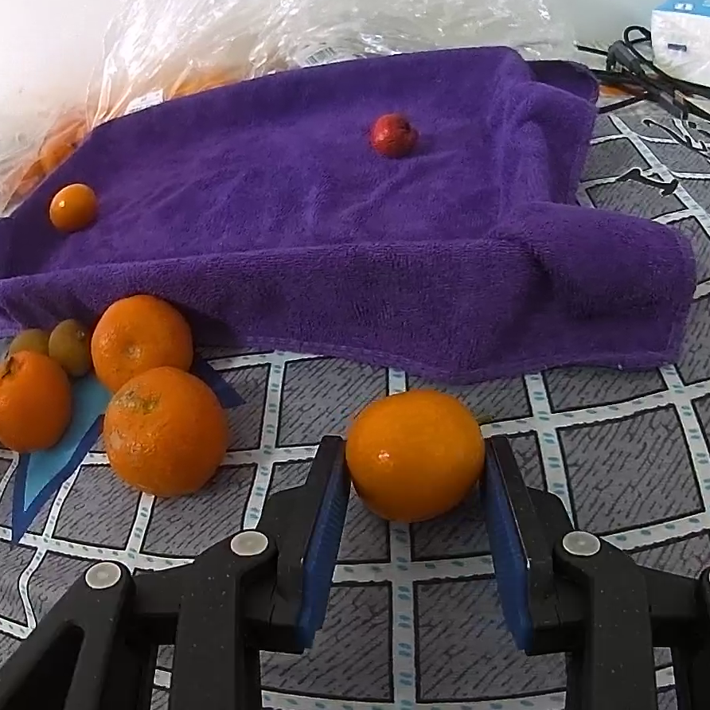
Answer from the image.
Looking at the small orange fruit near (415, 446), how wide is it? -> 3.0cm
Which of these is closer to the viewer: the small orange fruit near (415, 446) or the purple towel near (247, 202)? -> The small orange fruit
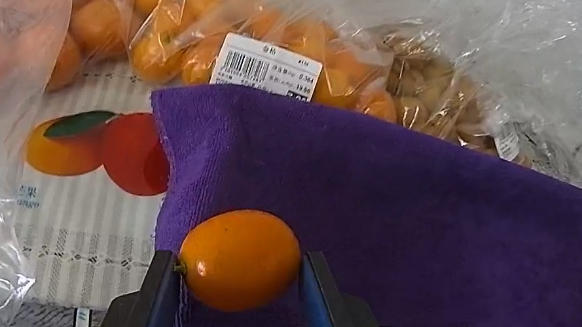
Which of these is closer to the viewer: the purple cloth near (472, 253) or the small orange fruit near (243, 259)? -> The small orange fruit
